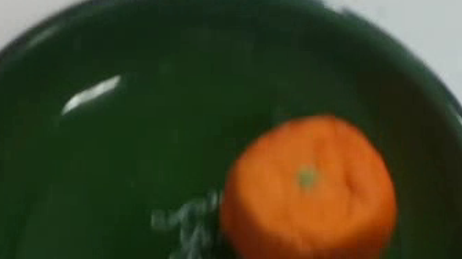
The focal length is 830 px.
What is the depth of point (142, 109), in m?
0.340
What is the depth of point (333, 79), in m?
0.341
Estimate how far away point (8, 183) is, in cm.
32.0
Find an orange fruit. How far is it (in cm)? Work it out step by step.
Location: (310, 207)
Endpoints: (238, 253), (382, 162)
Span in pixels = sqrt((382 - 238)^2 + (253 - 162)^2) = 170 px
Real span ≈ 6.3 cm
Distance = focal length * real span / span in pixels = 830 * 6.3 / 170 = 30.8 cm
